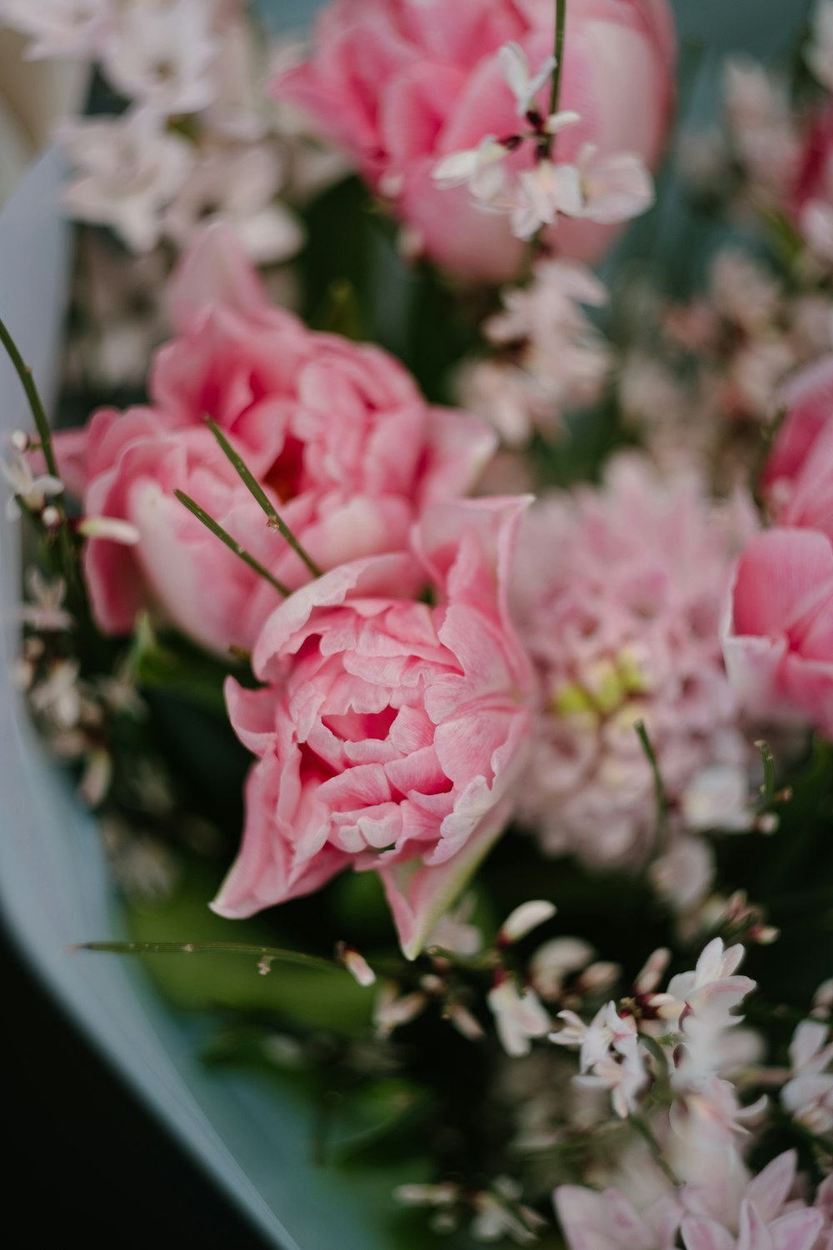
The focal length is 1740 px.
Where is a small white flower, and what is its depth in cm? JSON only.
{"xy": [125, 174], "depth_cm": 34.4}
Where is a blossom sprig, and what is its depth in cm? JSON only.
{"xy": [545, 175], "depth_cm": 30.7}
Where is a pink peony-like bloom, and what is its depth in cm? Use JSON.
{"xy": [389, 724], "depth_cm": 28.1}
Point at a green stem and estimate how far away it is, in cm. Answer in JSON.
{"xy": [209, 949], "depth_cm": 28.2}
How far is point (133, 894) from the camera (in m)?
0.355
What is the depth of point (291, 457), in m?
0.310
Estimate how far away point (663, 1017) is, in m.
0.289
